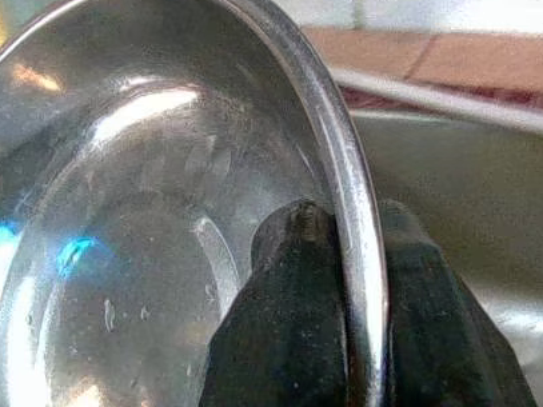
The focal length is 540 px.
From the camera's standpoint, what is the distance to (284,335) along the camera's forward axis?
0.060m

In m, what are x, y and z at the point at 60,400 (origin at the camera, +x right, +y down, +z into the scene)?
(-0.060, 0.056, 0.157)

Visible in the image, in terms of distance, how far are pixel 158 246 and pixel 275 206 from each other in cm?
4.2

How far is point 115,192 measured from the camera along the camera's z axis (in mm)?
160

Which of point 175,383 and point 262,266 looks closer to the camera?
point 262,266

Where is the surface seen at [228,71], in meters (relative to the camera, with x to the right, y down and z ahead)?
(-0.010, -0.032, 0.128)

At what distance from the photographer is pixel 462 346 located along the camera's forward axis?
5.9cm

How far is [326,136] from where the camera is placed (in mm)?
77

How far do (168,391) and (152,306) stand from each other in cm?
2.2

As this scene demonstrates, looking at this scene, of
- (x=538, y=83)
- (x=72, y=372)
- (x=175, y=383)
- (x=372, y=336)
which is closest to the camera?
(x=372, y=336)

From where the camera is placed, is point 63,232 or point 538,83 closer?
point 63,232

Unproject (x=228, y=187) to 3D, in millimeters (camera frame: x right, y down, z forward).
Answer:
(-10, -4, 132)

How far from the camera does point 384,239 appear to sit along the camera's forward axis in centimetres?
7.3

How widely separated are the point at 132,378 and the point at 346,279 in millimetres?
94

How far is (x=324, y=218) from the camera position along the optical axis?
0.267 feet

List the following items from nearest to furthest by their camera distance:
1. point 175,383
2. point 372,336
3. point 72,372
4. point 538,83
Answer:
point 372,336 → point 175,383 → point 72,372 → point 538,83

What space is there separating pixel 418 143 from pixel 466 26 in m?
0.093

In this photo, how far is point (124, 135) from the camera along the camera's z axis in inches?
6.31

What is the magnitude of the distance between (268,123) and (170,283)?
0.049 metres

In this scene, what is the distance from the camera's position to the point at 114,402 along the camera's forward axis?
145mm

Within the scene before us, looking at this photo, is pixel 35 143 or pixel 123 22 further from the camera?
pixel 35 143

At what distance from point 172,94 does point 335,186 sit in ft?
0.294

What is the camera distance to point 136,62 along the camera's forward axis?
150mm
